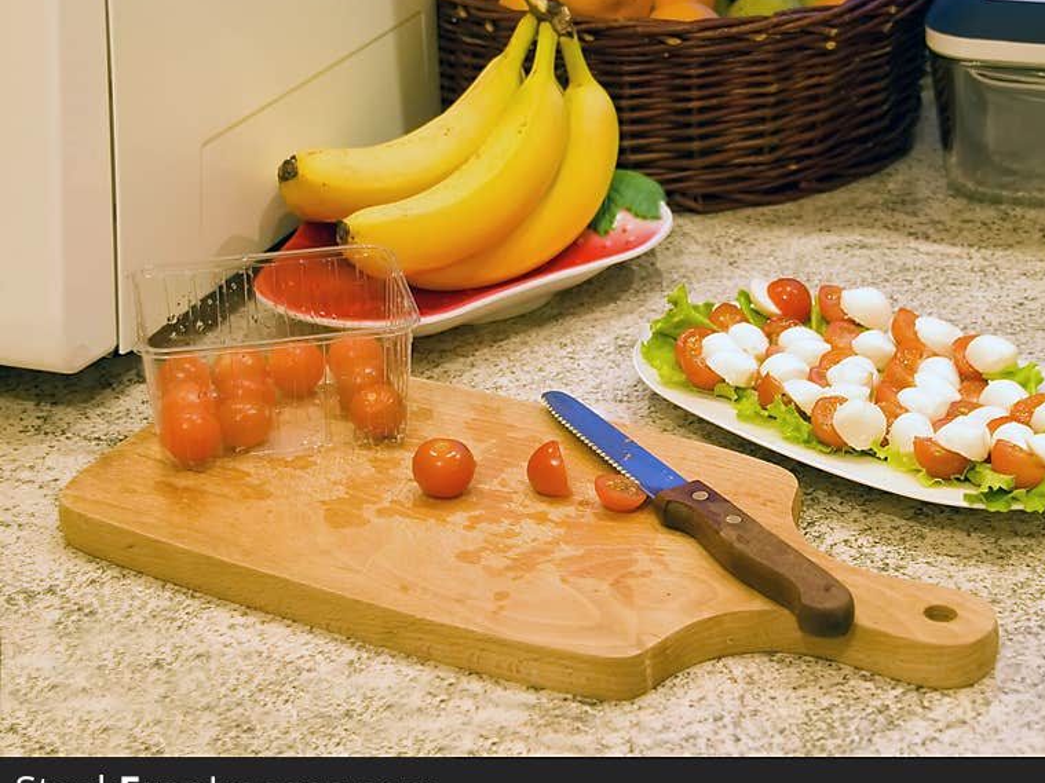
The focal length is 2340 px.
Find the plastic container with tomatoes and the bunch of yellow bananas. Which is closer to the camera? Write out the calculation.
Plastic container with tomatoes: pixel (274, 354), depth ≈ 114.1 cm
Bunch of yellow bananas: pixel (474, 174), depth ≈ 126.9 cm
Comparison: 114.1 < 126.9
Answer: plastic container with tomatoes
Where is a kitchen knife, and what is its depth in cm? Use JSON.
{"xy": [719, 524], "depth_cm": 104.8}
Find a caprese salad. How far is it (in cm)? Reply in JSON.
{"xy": [888, 388], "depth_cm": 115.7}
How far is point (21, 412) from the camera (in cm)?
121.8
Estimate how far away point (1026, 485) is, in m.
1.086
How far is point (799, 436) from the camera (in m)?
1.135
